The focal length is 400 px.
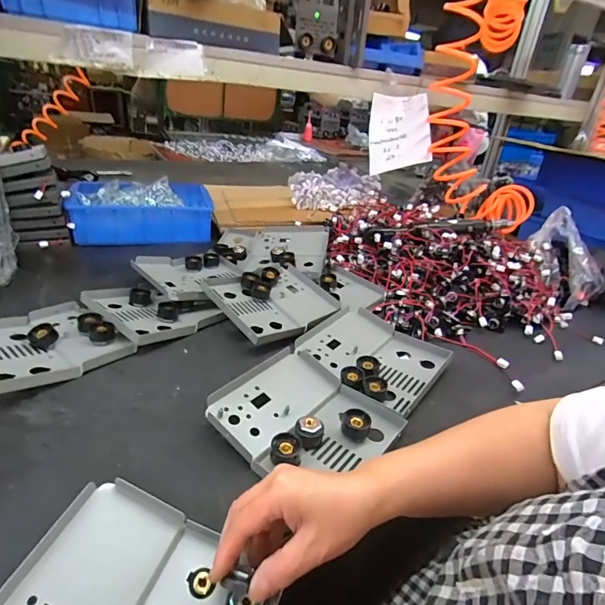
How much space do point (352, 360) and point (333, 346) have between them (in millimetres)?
38

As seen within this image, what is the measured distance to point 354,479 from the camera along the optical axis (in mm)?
297

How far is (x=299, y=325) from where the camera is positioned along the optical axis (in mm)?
594

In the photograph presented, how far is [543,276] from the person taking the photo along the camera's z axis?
0.79 m

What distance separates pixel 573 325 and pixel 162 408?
746 millimetres

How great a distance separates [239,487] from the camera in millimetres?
362

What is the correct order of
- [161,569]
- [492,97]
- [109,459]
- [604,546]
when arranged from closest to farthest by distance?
1. [604,546]
2. [161,569]
3. [109,459]
4. [492,97]

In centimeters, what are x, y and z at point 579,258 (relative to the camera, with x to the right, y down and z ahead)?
(55.4, -8.9, 79.1)

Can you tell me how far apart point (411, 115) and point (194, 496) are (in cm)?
98.4

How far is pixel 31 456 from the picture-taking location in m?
0.37

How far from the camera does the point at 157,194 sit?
35.41 inches

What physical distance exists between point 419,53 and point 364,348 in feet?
2.82

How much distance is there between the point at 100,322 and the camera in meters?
0.54

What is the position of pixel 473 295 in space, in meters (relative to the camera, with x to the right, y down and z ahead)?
(0.305, -0.012, 0.704)

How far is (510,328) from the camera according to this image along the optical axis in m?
0.68

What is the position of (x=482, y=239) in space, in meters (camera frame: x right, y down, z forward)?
(0.390, -0.136, 0.853)

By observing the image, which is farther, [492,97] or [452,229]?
[492,97]

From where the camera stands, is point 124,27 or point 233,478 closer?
point 233,478

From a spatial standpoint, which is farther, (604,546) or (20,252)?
(20,252)

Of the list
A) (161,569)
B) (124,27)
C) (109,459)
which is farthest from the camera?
(124,27)

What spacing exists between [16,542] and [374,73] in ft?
3.41

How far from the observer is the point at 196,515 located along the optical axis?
332mm

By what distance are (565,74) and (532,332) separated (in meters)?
1.52
